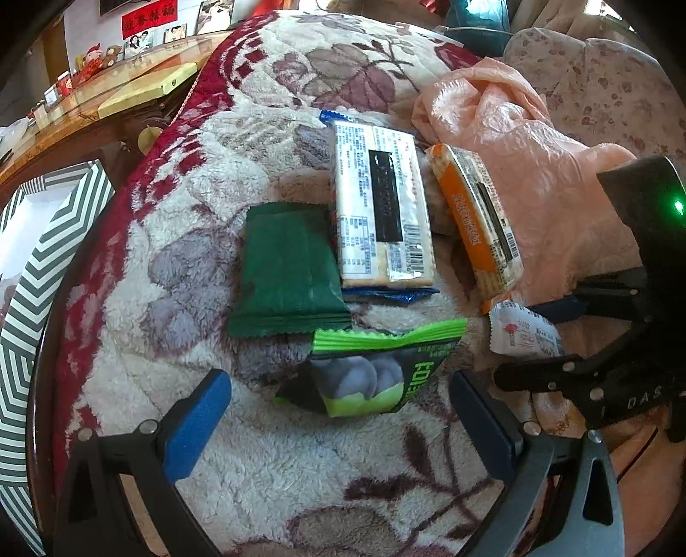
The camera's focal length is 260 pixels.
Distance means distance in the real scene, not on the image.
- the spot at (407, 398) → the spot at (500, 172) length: 21.5 centimetres
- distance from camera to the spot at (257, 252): 12.9 centimetres
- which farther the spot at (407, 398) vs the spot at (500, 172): the spot at (500, 172)
